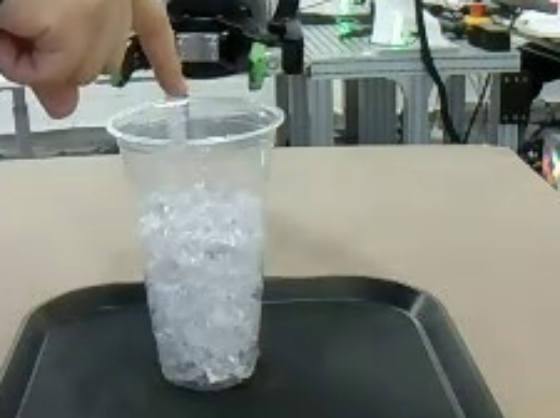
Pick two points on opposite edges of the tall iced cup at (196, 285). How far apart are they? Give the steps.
Physical size ≈ 16.1 cm
Edge pixels: (196, 98), (196, 389)
Size in the image = 389 - 98 = 291 px
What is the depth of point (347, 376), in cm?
50.1
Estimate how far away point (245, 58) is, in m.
0.637
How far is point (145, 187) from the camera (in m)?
0.446
